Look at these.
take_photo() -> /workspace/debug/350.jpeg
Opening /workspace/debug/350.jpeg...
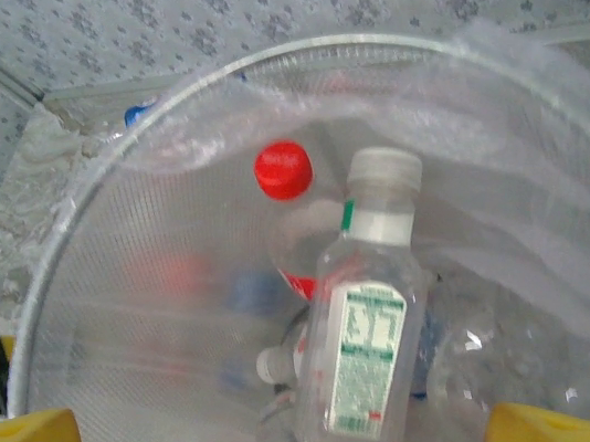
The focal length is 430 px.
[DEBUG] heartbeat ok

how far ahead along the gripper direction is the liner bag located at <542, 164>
8.0 cm.

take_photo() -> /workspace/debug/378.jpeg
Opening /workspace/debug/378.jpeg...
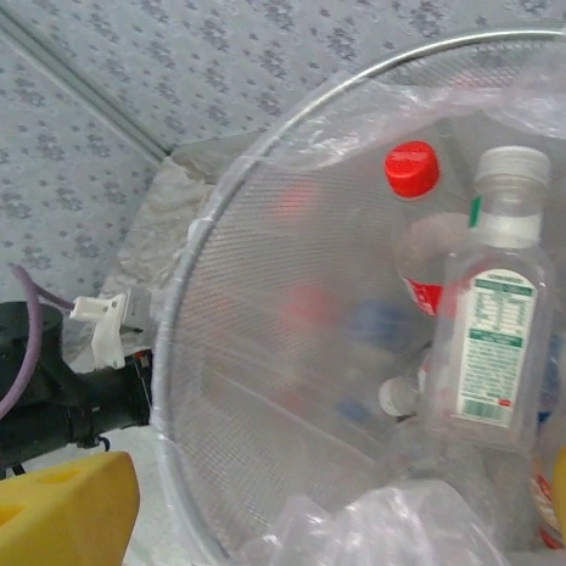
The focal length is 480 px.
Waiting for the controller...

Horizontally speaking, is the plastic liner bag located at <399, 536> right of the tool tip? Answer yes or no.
Yes.

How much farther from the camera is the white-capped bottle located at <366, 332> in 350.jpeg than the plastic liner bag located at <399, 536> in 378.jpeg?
7.7 cm.

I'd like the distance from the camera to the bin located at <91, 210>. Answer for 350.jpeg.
23.2 cm.

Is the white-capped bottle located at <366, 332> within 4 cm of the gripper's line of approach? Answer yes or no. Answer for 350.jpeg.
No.

